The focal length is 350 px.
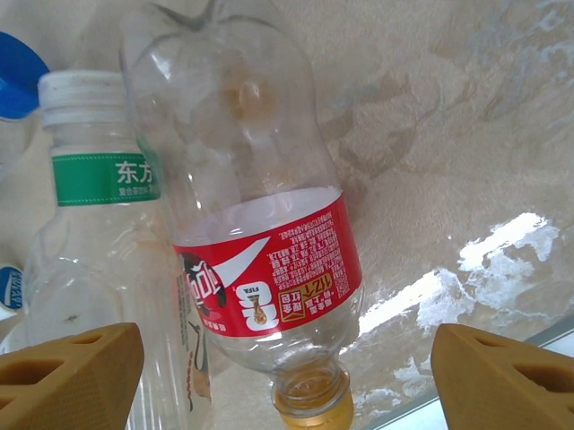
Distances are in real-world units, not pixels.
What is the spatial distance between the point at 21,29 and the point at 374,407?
0.250 meters

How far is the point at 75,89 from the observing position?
126 millimetres

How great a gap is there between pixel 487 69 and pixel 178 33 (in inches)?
4.72

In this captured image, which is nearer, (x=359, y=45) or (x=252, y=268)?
(x=252, y=268)

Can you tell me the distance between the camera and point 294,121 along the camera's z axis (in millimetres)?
146

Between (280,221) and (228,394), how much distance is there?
14.0 cm

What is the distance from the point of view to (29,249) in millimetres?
202

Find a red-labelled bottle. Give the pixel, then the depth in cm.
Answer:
[268,270], 10.0 cm

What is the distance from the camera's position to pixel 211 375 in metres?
0.194

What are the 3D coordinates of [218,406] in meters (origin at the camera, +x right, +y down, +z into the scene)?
(-0.038, 0.110, 0.199)

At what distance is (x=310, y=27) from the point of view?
0.135 metres

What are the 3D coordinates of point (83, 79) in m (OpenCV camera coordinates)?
(-0.072, -0.048, 0.126)

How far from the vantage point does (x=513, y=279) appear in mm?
142

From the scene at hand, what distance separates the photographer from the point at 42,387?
0.061m

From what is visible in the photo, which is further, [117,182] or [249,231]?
[117,182]

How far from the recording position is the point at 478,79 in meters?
0.127

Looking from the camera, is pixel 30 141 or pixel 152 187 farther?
pixel 30 141

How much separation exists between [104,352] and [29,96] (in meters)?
0.120
